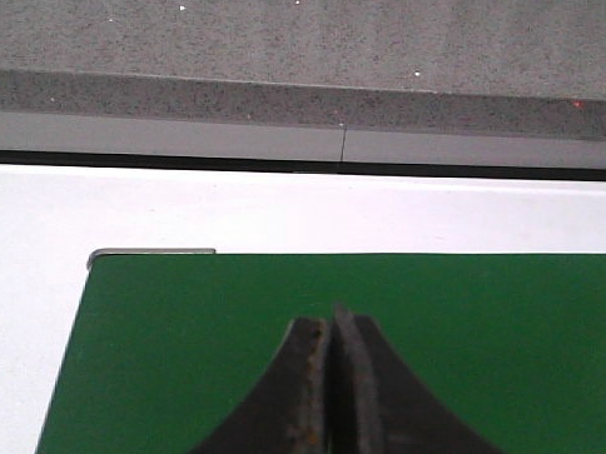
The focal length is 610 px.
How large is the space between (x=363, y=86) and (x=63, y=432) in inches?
14.27

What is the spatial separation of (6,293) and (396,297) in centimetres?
28.4

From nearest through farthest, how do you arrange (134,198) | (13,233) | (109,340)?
(109,340)
(13,233)
(134,198)

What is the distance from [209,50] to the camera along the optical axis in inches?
22.45

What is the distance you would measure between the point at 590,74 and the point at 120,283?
47.2 cm

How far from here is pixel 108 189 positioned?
56.0 centimetres

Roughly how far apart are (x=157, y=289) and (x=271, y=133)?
0.778 ft

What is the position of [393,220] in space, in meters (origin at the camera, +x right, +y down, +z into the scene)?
(0.082, -0.006, 0.550)

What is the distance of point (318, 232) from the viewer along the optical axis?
53.3 cm

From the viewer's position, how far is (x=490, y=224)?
552 mm

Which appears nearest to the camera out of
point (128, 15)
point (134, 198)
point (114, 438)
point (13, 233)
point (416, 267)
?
point (114, 438)

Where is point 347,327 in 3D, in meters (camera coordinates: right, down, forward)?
(0.008, 0.019, 0.116)

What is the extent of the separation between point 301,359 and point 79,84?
1.607 ft

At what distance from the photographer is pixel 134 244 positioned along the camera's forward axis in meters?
0.51

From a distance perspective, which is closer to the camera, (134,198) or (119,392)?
(119,392)

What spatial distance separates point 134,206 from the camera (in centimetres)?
54.4

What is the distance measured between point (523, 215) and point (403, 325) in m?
0.26

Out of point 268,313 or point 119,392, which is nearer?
point 119,392

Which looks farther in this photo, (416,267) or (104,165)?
(104,165)

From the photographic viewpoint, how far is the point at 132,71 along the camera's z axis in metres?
0.53

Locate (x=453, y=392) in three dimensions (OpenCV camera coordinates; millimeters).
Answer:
(82, 90, 335)

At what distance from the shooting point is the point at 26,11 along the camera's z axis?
1.982 feet

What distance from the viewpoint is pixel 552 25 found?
0.67 metres
